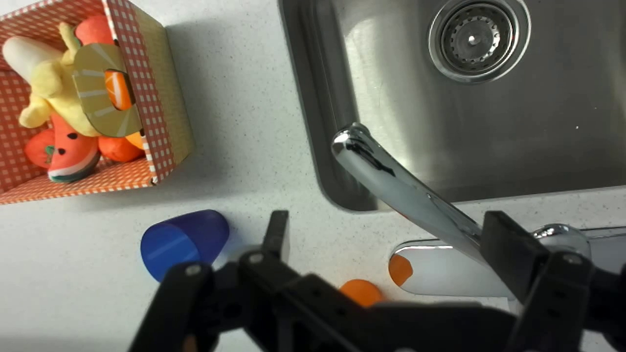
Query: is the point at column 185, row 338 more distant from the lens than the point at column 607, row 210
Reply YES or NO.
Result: NO
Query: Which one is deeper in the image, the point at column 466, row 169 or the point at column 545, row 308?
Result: point at column 466, row 169
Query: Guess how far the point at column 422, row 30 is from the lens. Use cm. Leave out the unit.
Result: 32.7
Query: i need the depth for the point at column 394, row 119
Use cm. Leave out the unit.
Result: 35.4
